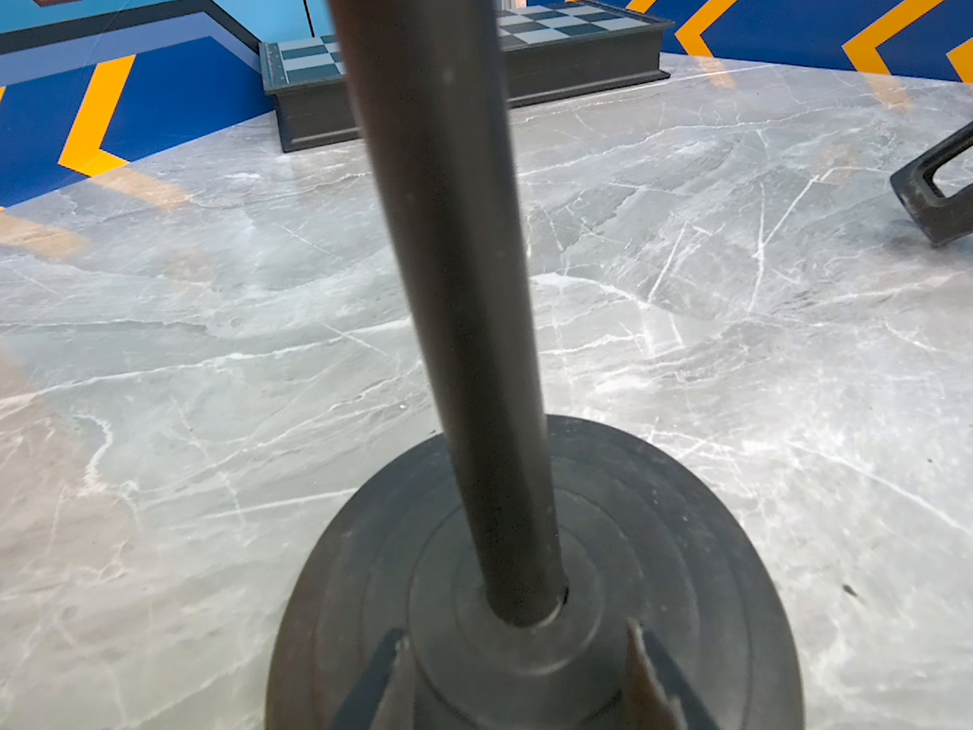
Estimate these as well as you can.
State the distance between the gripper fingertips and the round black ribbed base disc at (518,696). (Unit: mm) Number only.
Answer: 6
